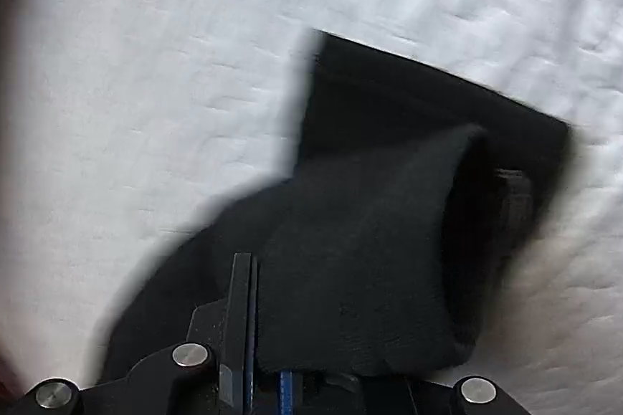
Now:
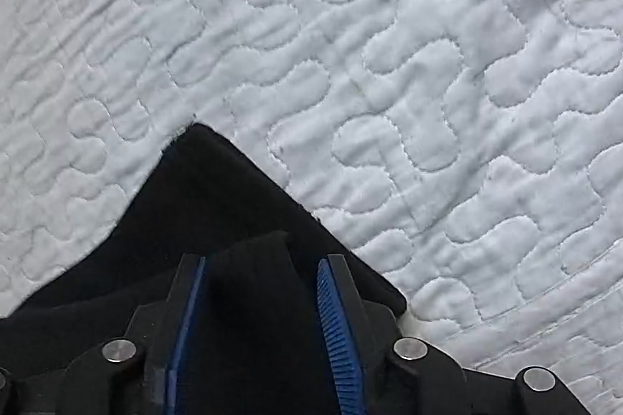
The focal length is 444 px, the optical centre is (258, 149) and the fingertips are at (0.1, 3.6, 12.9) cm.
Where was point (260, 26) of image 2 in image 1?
out of view
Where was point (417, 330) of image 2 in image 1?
[593, 160]
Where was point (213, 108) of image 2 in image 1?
[325, 20]
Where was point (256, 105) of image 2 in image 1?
[360, 0]
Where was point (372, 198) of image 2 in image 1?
[498, 36]
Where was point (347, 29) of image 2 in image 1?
out of view
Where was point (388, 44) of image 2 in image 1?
out of view
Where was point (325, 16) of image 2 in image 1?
out of view
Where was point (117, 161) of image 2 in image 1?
[257, 109]
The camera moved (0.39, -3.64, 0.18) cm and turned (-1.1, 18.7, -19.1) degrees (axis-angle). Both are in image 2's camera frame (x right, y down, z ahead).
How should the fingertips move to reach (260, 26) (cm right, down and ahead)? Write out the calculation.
In image 1: out of view, so can't triangulate
Depth by eye ≈ 16.4 cm
Right of the camera ≈ 0.1 cm
Down from the camera ≈ -4.7 cm
Offset = (right, down, depth) - fingertips = (0.1, -4.7, 16.4) - (0.1, 3.6, 12.9) = (0.0, -8.3, 3.5) cm
Between the fingers? no
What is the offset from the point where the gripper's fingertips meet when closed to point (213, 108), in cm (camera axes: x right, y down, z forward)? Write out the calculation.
In image 1: (325, 20)
Lens distortion: small
Without the rotation = (325, 20) rotated by (1.1, -18.7, 19.1) degrees = (222, 17)
Shift in y = 17 - 108 = -91 px
Pixels from centre = 17 - 149 = -132 px
Depth = (focal length · move down - pixels from centre · move ahead) / shift = (444 · (-3.64) - (-132) · 0.18) / (-91) = (-1616.16 - (-23.76)) / (-91) = -1592.4 / (-91) = 17.5 cm
Right of the camera = (x - centre x) · depth / focal length = (213 - 258) · 17.5 / 444 = -1.8 cm
Down from the camera = (y - centre y) · depth / focal length = (108 - 149) · 17.5 / 444 = -1.6 cm
Offset = (right, down, depth) - fingertips = (-1.8, -1.6, 17.5) - (0.1, 3.6, 12.9) = (-1.9, -5.2, 4.6) cm
Between the fingers? no
